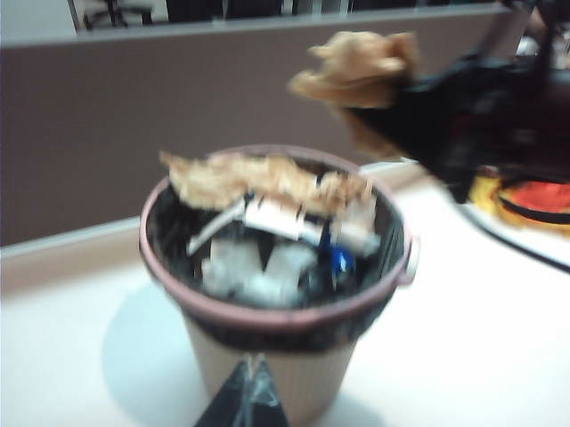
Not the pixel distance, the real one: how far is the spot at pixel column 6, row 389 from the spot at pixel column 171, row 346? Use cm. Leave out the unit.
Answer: 20.2
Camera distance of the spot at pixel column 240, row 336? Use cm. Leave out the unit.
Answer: 30.8
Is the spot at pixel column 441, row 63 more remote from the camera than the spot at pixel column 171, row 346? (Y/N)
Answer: Y
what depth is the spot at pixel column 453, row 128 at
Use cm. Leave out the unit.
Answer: 21.0
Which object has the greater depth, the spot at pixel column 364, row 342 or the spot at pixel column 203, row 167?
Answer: spot at pixel column 364, row 342
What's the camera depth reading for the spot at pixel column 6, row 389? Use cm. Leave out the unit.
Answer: 50.4
